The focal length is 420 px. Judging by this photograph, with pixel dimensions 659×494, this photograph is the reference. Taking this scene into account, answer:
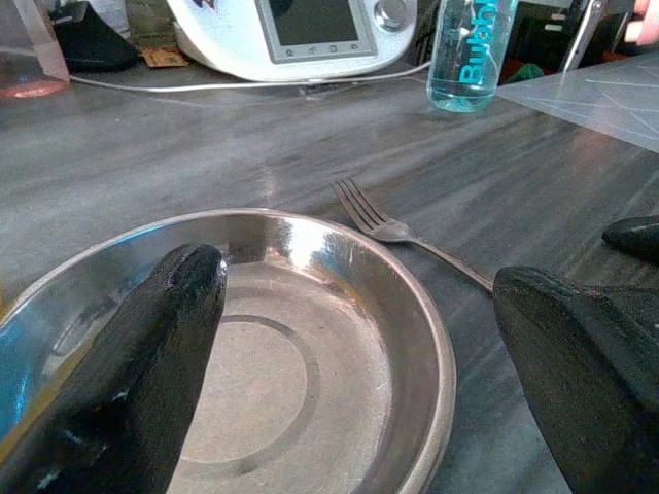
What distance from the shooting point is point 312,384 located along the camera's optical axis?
167 mm

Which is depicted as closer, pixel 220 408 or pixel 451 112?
pixel 220 408

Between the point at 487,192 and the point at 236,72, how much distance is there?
0.281m

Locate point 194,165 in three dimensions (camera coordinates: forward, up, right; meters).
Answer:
(0.317, 0.061, -0.108)

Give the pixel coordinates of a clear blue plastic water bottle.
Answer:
(469, 53)

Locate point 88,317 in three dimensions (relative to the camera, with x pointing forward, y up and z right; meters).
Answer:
(0.172, -0.030, -0.103)

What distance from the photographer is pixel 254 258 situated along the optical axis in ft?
0.689

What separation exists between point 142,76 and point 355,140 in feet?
0.943

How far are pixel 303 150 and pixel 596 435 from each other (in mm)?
305

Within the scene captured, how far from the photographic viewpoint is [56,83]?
43.6 centimetres

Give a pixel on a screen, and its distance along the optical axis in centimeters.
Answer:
[300,31], 44.5 centimeters

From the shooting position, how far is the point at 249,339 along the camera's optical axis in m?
0.184

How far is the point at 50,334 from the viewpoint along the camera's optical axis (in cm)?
15.8

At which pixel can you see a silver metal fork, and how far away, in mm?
(407, 235), 250 mm

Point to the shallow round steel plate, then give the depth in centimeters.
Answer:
(310, 391), 16.4 centimeters

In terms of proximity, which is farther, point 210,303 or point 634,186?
point 634,186

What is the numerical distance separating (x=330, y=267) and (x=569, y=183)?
221 mm

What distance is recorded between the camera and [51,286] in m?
0.165

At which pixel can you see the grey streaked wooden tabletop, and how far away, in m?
(207, 154), 0.332 m

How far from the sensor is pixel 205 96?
43.7 centimetres

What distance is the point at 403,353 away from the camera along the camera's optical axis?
0.165m
